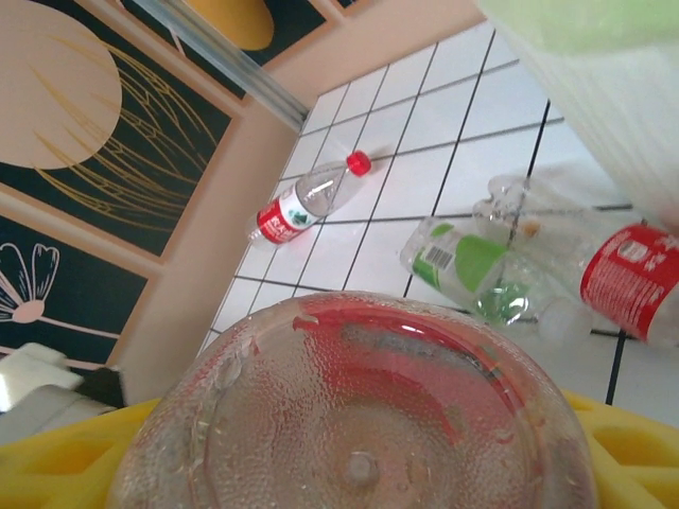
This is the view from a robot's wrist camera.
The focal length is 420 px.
Point (359, 200) — depth? Tell me briefly.
Measured from the camera, point (359, 200) is 57.3 centimeters away.

Distance from camera to point (585, 40): does it exceed 9.6 centimeters?
yes

What's the z-distance of point (671, 347) from the camera? Tell me briefly.
Point (671, 347) appears at a camera distance of 24.2 centimeters.

How far back from the lens is point (394, 400)? Tell me briefly.
Measured from the camera, point (394, 400) is 7.4 centimeters away.

depth from camera for point (191, 491)
Tell me briefly.
The camera is separated from point (191, 491) by 6.5 centimeters.

Roughly how far is point (191, 491) from point (585, 40) in the actual scene? Tell me briefly.
The Euclidean distance from point (191, 491) to point (585, 40) measures 16.5 centimeters.

What distance separates point (671, 347) from point (498, 297)? Tell me briefly.
Measured in 3D, the distance from point (671, 347) to point (498, 297) is 10.1 centimeters.

